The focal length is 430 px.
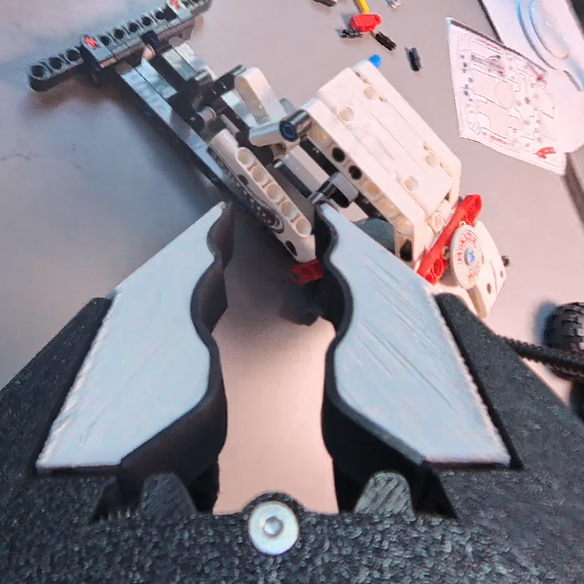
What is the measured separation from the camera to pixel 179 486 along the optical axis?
6.2 centimetres

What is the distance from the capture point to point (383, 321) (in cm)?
8.9

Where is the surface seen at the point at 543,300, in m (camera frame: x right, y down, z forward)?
(0.187, 0.004, 0.331)

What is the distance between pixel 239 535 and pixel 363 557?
0.014m

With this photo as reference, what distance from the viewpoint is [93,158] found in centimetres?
17.3

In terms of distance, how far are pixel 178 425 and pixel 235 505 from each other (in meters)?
0.133

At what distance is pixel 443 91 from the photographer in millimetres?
311

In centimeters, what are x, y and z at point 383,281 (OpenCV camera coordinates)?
(2.1, -0.3, 10.0)

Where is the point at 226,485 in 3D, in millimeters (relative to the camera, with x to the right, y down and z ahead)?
(-27, 78, 184)

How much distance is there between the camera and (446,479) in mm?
65

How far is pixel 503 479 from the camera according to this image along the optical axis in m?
0.065

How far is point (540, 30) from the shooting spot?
387mm

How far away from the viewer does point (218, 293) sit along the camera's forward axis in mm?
105

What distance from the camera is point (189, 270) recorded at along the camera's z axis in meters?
0.101
